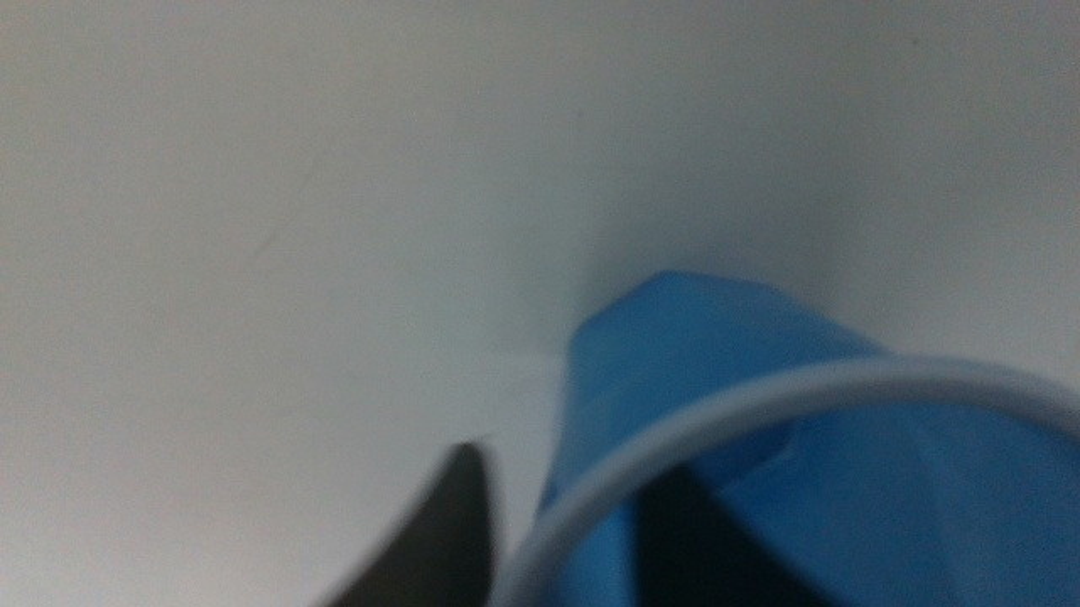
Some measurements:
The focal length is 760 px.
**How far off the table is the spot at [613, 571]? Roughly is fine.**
~20 millimeters

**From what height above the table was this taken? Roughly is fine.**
~136 millimeters

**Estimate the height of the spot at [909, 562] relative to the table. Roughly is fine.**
~0 millimeters

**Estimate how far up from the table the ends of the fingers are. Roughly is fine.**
~33 millimeters

